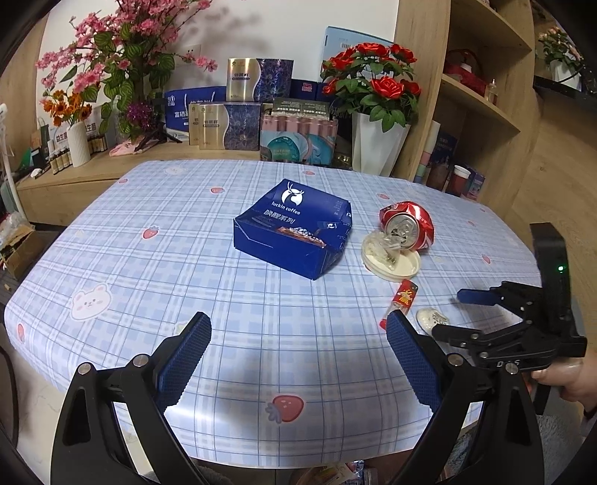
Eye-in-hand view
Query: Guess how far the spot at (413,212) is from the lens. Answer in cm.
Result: Depth: 34 cm.
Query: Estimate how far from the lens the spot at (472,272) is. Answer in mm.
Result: I'd say 314 mm.
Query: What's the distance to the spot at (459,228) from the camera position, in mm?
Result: Somewhere near 436 mm.
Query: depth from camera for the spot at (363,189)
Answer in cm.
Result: I'd estimate 50 cm.
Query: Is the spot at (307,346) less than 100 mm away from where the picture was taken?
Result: no
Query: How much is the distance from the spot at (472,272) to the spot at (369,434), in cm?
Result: Approximately 33 cm.
